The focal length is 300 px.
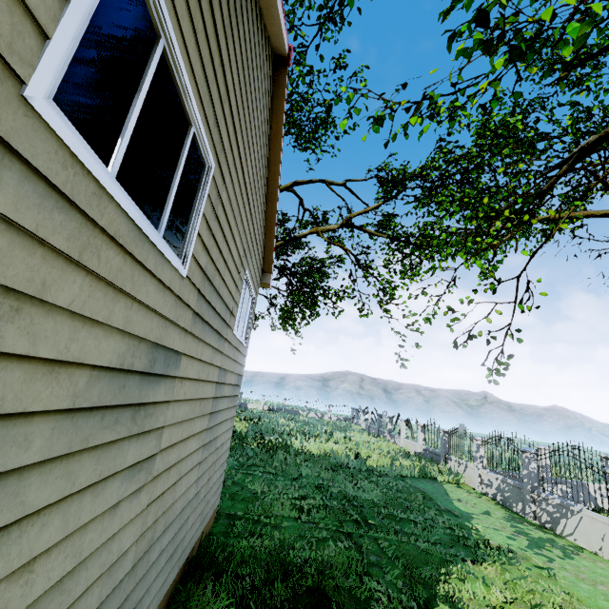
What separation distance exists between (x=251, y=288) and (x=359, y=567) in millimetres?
6255

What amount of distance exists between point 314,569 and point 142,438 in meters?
5.06

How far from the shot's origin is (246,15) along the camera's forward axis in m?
3.88

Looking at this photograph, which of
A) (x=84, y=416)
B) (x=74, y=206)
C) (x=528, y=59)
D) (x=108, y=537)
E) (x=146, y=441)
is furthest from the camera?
(x=528, y=59)

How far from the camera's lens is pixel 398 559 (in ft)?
21.6

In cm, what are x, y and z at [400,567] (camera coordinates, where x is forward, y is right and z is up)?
(626, 197, -541)

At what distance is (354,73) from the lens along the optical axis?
14195mm

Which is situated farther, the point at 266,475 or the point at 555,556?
the point at 266,475

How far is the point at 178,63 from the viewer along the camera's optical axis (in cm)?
234

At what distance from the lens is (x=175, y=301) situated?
9.75 feet

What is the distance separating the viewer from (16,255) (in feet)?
4.13

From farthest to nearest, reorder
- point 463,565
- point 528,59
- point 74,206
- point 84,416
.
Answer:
point 463,565
point 528,59
point 84,416
point 74,206

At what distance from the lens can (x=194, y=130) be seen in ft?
9.45

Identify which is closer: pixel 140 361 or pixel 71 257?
pixel 71 257

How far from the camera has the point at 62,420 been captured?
1669 millimetres

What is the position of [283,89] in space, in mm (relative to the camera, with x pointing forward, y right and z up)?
(6336, -445, 4465)

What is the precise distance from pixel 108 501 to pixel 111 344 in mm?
1236

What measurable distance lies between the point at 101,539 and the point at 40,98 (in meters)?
2.78

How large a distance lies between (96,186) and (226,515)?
27.7 feet

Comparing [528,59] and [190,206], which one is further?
[528,59]

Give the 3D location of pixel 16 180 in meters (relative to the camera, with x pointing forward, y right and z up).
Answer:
(1.21, -1.15, 0.50)

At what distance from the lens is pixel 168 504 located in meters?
3.63

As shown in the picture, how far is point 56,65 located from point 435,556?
30.4 feet
